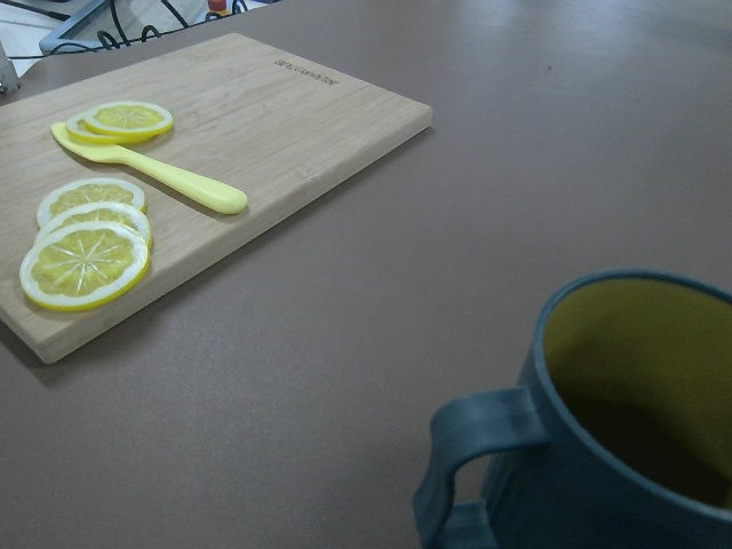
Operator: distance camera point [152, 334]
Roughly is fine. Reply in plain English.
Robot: The camera is 10 inches from point [152, 334].
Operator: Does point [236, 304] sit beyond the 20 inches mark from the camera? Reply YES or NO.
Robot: NO
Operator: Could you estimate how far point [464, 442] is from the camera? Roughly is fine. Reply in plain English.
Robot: Around 5 inches.
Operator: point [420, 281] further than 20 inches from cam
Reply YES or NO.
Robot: NO
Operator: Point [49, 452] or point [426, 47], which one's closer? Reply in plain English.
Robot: Looks like point [49, 452].
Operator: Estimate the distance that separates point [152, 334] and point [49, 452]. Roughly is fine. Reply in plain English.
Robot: About 3 inches apart.
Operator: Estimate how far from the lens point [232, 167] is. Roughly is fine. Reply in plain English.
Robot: Looks like 14 inches.
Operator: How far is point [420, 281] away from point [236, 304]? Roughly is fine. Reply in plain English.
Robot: Around 4 inches.
